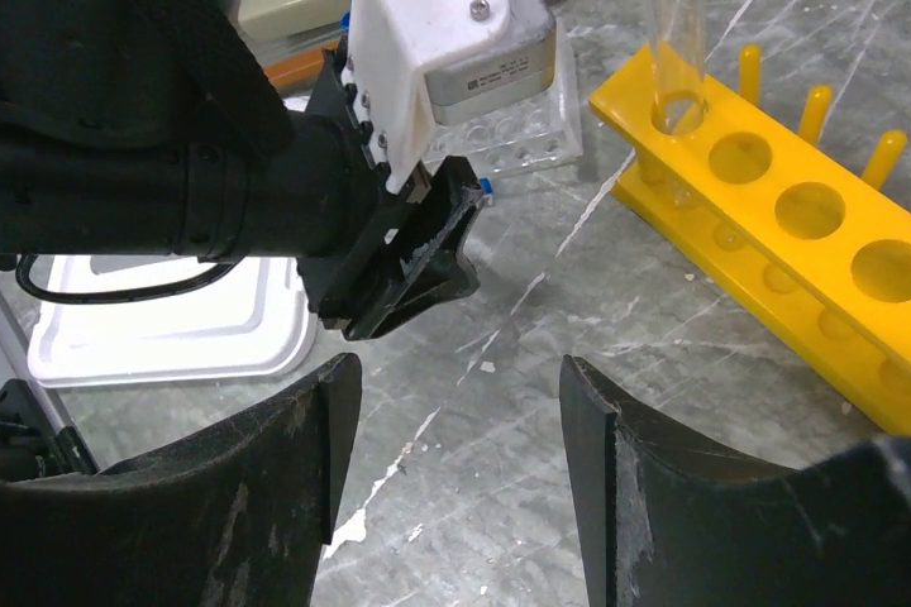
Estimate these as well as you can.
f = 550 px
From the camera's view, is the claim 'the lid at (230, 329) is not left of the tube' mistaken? yes
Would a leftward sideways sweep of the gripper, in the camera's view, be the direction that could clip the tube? no
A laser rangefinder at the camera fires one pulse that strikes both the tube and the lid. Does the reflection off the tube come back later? no
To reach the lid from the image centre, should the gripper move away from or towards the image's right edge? away from
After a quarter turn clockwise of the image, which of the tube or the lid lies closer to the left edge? the lid
